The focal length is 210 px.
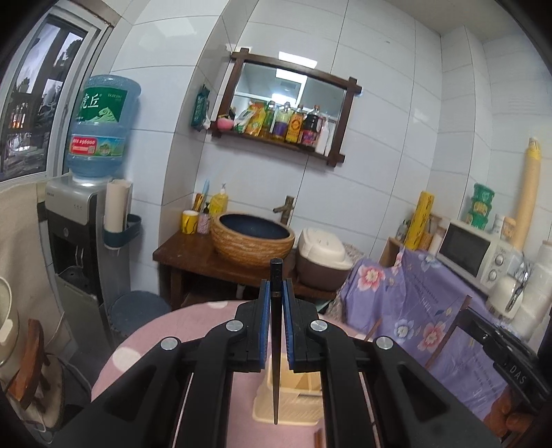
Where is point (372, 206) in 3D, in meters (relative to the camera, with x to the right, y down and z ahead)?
(0.609, -0.156, 1.244)

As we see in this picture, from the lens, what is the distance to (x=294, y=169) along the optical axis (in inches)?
45.51

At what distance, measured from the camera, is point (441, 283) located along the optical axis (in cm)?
76.9

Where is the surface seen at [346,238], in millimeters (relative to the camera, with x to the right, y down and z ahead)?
(448, 50, 1301)

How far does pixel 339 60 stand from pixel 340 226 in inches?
42.62

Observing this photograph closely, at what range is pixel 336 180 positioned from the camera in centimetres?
118.5

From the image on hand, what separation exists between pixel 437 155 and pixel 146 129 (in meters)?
1.725

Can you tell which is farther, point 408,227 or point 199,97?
point 408,227

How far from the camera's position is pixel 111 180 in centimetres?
61.6

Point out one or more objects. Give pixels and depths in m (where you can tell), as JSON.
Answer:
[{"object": "microwave", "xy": [476, 252]}, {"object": "purple floral cover", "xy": [431, 310], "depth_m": 0.758}, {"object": "cream plastic utensil basket", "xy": [293, 400], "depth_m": 0.244}, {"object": "rice cooker", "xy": [323, 258], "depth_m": 0.783}, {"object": "water dispenser", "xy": [79, 221]}, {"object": "woven basin", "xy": [254, 238]}]

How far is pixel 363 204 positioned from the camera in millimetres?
1236

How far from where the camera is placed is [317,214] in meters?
1.243

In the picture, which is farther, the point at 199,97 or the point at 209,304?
the point at 199,97

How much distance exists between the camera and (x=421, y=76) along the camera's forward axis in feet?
3.122

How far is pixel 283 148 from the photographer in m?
1.109

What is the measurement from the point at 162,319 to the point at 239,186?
85.9 centimetres

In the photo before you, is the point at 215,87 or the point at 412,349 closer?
the point at 412,349

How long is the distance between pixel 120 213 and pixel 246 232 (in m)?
0.643
